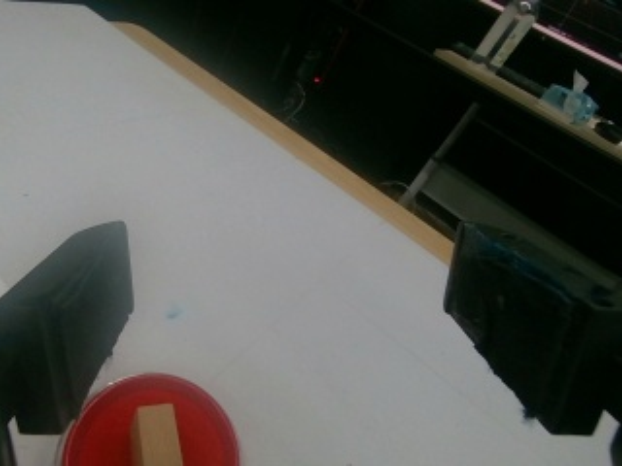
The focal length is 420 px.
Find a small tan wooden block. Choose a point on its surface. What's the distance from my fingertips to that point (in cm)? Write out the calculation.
Where the fingertips would meet: pixel (289, 257), depth ≈ 11.2 cm
Small tan wooden block: pixel (154, 433), depth ≈ 16.4 cm
Ahead = object depth − fingertip depth = 16.4 − 11.2 = 5.2 cm
Right of the fingertips ≈ -4.8 cm
Down from the fingertips ≈ 7.2 cm
Total distance = √(ahead² + right² + down²) = √(5.2² + (-4.8)² + 7.2²) = 10.1 cm
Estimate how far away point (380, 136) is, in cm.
173.0
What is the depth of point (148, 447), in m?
0.160
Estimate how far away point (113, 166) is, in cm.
34.5
